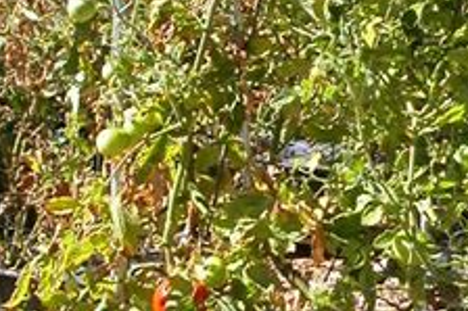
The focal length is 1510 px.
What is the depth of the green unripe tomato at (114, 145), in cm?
201.4
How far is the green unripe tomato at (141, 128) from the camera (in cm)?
204.7
